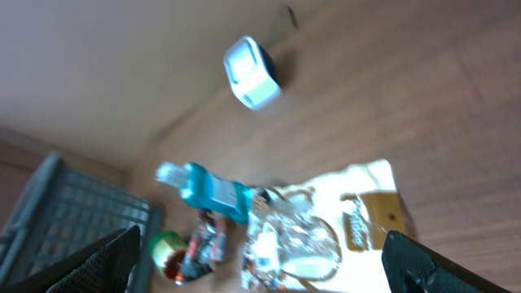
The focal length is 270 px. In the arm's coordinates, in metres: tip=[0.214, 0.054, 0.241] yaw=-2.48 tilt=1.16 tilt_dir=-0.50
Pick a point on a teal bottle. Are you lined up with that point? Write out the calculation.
Teal bottle: pixel (216, 194)
Spot straight below the gripper: (434, 290)
Gap right in the image ≈ -0.247 m
Gap up in the image ≈ 0.138 m
Image right, in the arm's axes = (cos(yaw), sin(yaw)) = (cos(-2.48), sin(-2.48)) = (-0.789, -0.614)
Image up, in the arm's axes = (-sin(yaw), cos(yaw)) = (0.614, -0.789)
Move = gap right × image right + gap up × image up = -0.247 × (-0.789, -0.614) + 0.138 × (0.614, -0.789) = (0.280, 0.043) m
Target = tip + move = (0.214, 0.054) + (0.280, 0.043) = (0.494, 0.097) m
Distance to move = √(0.280² + 0.043²) = 0.283 m
Lined up (within 0.02 m)? 0.283 ≥ 0.02, so no
